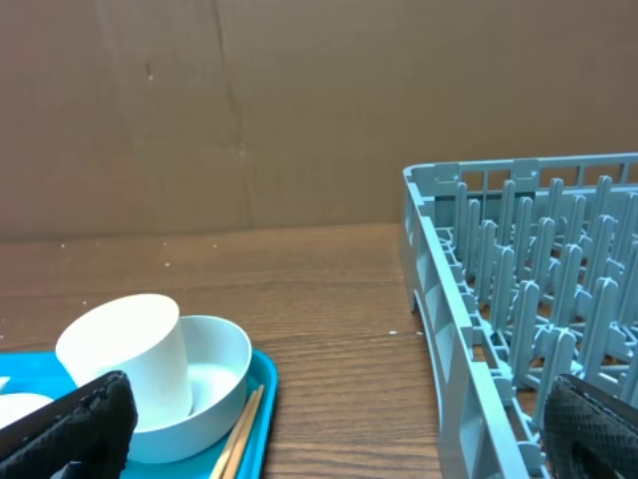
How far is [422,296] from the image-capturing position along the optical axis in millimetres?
363

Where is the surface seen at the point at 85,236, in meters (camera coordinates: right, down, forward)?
(-0.361, -0.005, 0.683)

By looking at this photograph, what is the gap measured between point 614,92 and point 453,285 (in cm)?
46.2

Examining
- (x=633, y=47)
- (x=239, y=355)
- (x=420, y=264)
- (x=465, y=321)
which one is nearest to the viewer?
(x=465, y=321)

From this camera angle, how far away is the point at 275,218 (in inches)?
25.50

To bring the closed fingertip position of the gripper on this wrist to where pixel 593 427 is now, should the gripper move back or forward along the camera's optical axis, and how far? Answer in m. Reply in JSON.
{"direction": "back", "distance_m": 0.019}

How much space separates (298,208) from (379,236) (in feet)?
0.419

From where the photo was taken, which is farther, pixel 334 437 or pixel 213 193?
pixel 213 193

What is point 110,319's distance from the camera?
0.977 ft

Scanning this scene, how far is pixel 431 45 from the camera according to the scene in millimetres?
529

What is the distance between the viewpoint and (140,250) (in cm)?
62.5

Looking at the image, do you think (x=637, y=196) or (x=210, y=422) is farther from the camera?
(x=637, y=196)

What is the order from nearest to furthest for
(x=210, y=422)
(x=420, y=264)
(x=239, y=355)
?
1. (x=210, y=422)
2. (x=239, y=355)
3. (x=420, y=264)

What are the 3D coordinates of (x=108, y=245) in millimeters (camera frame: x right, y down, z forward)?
(-311, 9, 650)

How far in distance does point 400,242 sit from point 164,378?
1.104ft

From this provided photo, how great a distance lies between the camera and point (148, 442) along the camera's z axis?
0.278 m

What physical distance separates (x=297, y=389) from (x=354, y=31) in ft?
1.383

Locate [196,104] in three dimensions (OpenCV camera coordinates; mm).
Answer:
(-163, -180, 580)

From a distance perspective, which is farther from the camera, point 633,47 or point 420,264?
point 633,47

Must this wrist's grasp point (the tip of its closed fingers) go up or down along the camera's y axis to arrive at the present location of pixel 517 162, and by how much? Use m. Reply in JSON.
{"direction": "up", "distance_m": 0.128}

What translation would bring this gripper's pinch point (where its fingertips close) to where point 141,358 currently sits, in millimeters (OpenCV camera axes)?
(-113, 39, 176)

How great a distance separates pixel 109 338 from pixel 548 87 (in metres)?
0.566

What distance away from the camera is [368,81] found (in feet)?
1.814

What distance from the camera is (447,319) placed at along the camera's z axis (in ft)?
0.877

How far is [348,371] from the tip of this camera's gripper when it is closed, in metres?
0.282

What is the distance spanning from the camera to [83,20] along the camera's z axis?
542mm

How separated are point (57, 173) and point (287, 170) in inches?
13.25
